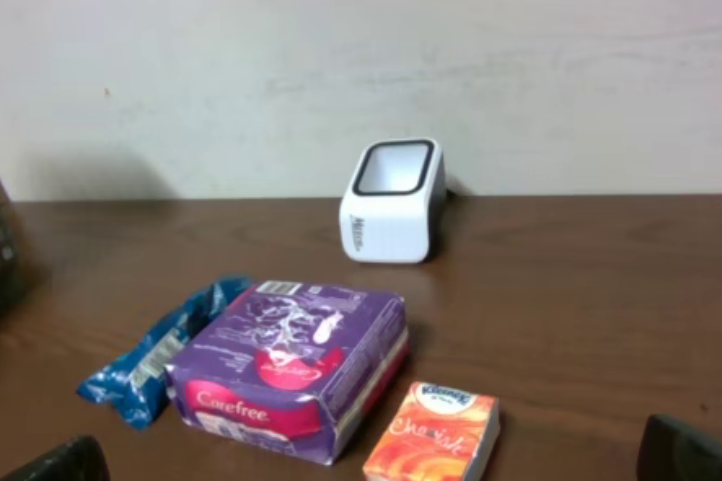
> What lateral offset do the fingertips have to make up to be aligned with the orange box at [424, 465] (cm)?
3.2 to the right
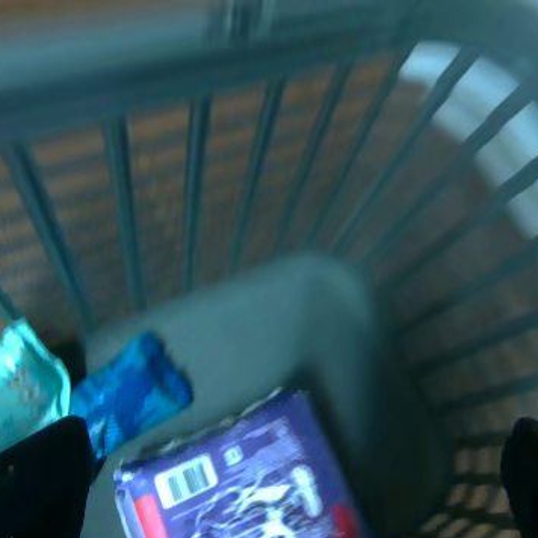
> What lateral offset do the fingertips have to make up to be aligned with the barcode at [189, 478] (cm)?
6.2 to the left
